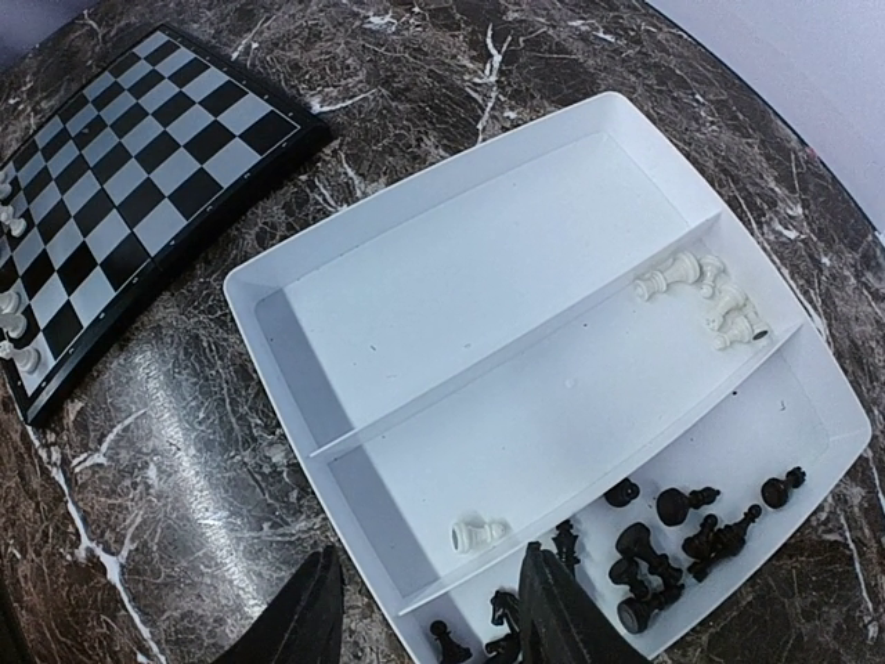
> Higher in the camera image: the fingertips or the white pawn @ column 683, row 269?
The white pawn @ column 683, row 269 is higher in the camera image.
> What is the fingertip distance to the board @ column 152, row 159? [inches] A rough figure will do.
The fingertips are 13 inches from the board @ column 152, row 159.
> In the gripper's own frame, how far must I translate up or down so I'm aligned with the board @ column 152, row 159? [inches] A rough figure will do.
The TCP, moving up or down in gripper coordinates to center on the board @ column 152, row 159, needs to go 3 inches up.
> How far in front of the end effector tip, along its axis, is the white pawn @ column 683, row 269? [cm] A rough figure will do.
17 centimetres ahead.
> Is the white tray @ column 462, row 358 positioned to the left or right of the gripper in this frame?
Pretty sure it's right.
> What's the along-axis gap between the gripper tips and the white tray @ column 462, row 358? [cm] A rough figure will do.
Close to 15 centimetres.
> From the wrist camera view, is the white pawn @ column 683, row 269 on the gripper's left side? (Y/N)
N
